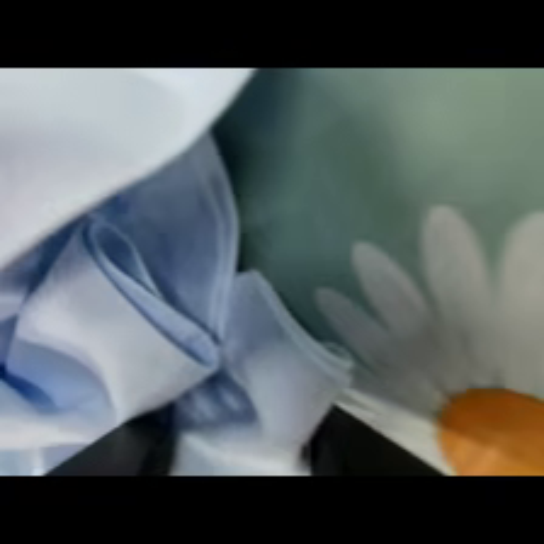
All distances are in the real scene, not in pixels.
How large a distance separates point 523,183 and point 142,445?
110mm

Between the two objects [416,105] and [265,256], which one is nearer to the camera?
[416,105]

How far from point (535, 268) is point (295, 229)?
0.060m

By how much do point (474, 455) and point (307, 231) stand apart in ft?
0.236

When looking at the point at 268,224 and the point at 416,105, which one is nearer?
the point at 416,105

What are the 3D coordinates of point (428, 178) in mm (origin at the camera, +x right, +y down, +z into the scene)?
(40, -26, 116)

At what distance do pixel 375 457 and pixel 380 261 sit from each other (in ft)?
0.164

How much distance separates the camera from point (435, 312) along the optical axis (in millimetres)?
132

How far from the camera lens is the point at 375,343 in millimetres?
150

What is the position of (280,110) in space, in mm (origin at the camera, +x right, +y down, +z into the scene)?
(11, -46, 134)

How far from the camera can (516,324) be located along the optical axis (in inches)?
4.66

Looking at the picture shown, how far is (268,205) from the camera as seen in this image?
0.152 metres

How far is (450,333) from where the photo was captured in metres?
0.132

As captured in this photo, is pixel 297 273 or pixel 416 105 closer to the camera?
pixel 416 105

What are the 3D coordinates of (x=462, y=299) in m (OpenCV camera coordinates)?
(0.051, -0.001, 0.125)

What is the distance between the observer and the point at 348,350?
6.20 inches

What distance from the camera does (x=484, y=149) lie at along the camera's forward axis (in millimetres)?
106

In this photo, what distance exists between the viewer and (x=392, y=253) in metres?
0.132

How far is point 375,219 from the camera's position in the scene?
0.131 metres
